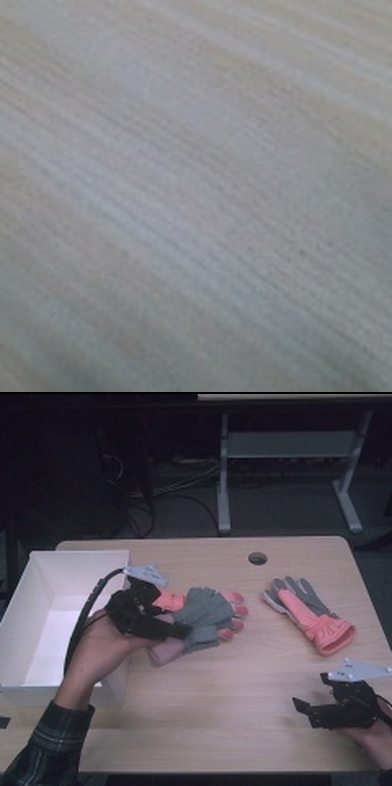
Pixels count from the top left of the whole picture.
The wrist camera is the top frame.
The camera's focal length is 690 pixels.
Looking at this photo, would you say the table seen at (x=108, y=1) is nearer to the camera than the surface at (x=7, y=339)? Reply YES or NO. NO.
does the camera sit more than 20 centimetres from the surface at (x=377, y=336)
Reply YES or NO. NO.
